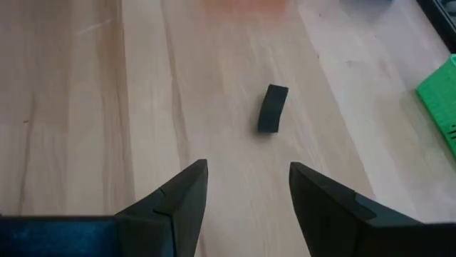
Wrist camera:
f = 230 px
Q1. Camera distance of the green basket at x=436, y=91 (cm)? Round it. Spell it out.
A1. Thirty-one centimetres.

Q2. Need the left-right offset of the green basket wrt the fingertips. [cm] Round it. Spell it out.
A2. Right: twenty-seven centimetres.

